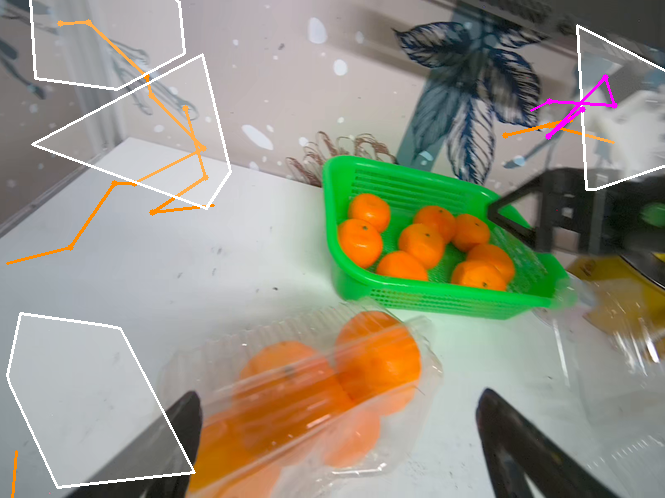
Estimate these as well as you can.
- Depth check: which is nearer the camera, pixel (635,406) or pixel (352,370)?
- Pixel (352,370)
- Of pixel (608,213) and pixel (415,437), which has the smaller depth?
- Pixel (608,213)
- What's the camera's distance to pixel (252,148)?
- 0.569 metres
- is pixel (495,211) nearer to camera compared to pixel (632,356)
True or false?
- True
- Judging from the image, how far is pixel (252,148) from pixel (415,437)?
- 0.529 metres
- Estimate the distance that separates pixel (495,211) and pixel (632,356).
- 0.454 metres
